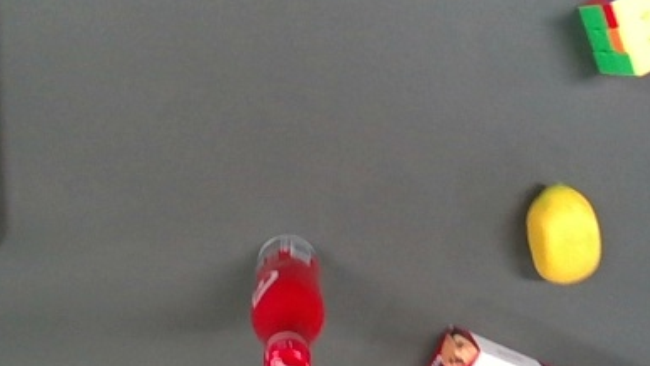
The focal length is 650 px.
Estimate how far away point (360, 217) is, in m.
0.550
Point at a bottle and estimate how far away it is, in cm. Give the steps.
Pixel: (286, 304)
Edge pixels: (252, 313), (323, 313)
Span in the image = 323 - 252 = 71 px
True span ≈ 4.9 cm
Depth = focal length * true span / span in the image = 650 * 4.9 / 71 = 44.9 cm
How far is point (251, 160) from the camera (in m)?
0.530
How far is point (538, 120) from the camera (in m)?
0.526
